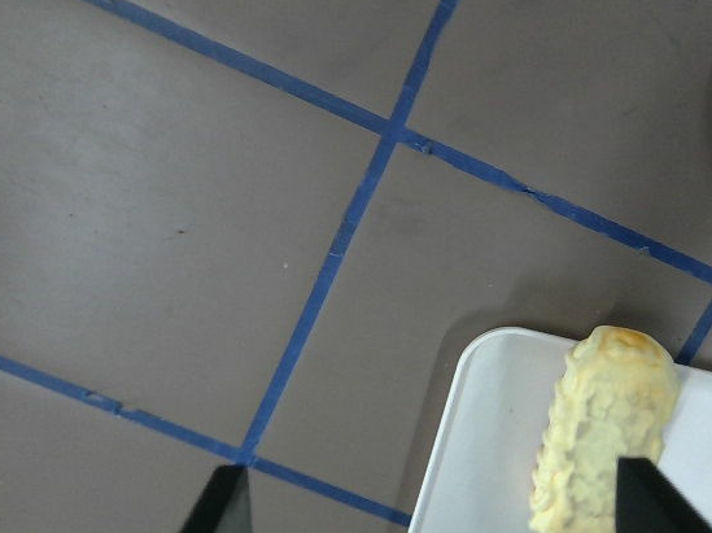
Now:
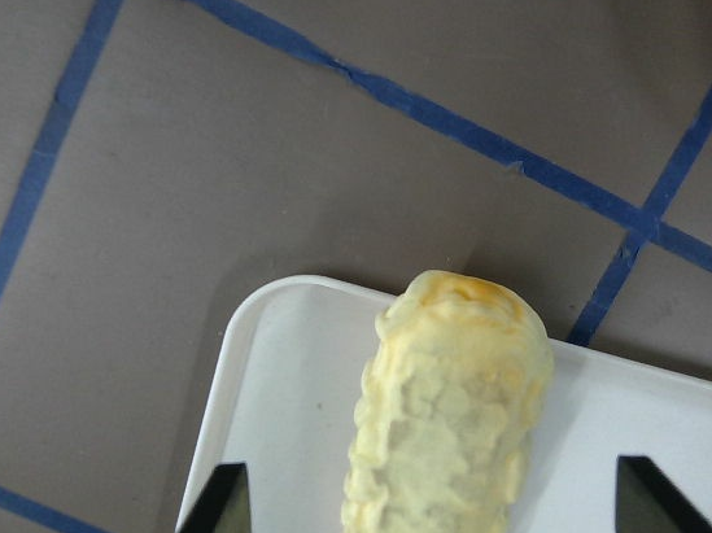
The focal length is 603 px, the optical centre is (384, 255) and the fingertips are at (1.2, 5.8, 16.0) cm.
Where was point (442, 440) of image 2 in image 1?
[611, 432]
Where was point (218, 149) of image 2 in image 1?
[448, 247]
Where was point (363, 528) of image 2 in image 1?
[555, 488]
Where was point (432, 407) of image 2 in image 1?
[606, 413]
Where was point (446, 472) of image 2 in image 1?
[612, 452]
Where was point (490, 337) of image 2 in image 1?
[644, 369]
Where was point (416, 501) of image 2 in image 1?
[592, 470]
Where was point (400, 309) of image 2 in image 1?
[585, 353]
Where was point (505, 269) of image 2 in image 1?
[636, 315]
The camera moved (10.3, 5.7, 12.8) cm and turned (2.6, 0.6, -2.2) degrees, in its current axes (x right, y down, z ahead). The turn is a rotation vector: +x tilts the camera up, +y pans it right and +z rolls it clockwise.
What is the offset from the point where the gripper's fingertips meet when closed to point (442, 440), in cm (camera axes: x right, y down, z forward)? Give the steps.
Match in image 1: (611, 432)
Lens distortion: small
With the camera's turn undone = (611, 432) rotated by (-2.6, -0.6, 2.2) degrees = (600, 470)
Parallax in x = 600 - 442 = 158 px
Pixels from centre = 600 - 384 = 216 px
Depth = (focal length · move right - pixels from centre · move ahead) / parallax = (603 · 10.3 - 216 · 12.8) / 158 = (6210.9 - 2764.8) / 158 = 3446.1 / 158 = 21.8 cm
Right of the camera = (x - centre x) · depth / focal length = (442 - 384) · 21.8 / 603 = 2.1 cm
Down from the camera = (y - centre y) · depth / focal length = (440 - 255) · 21.8 / 603 = 6.7 cm
Offset = (right, down, depth) - fingertips = (2.1, 6.7, 21.8) - (1.2, 5.8, 16.0) = (0.9, 0.9, 5.8) cm
If I closed now, would that point be between the fingertips? no
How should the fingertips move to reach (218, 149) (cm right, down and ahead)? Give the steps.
Match in image 1: (448, 247)
Lens distortion: small
With the camera's turn undone = (448, 247) rotated by (-2.6, -0.6, 2.2) degrees = (441, 277)
Parallax in x = 441 - 218 = 223 px
Pixels from centre = 441 - 384 = 57 px
Depth = (focal length · move right - pixels from centre · move ahead) / parallax = (603 · 10.3 - 57 · 12.8) / 223 = (6210.9 - 729.6) / 223 = 5481.3 / 223 = 24.6 cm
Right of the camera = (x - centre x) · depth / focal length = (218 - 384) · 24.6 / 603 = -6.8 cm
Down from the camera = (y - centre y) · depth / focal length = (149 - 255) · 24.6 / 603 = -4.3 cm
Offset = (right, down, depth) - fingertips = (-6.8, -4.3, 24.6) - (1.2, 5.8, 16.0) = (-8.0, -10.1, 8.6) cm
If I closed now, would that point be between the fingertips? no
